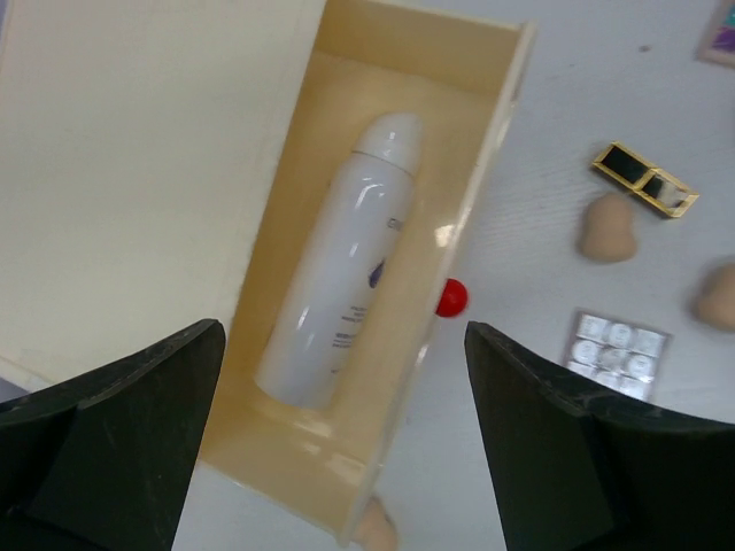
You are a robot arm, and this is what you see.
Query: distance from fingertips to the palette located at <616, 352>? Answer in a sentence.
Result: The straight-line distance between the gripper tips and the palette located at <616, 352> is 0.310 m.
